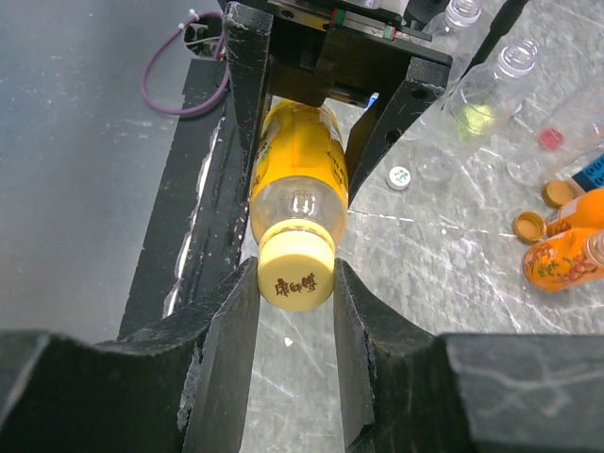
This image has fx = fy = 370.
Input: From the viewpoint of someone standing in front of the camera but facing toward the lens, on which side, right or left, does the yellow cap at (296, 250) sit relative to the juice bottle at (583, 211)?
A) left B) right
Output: B
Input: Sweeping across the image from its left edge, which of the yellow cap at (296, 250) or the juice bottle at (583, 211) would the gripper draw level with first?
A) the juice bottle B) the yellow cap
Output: B
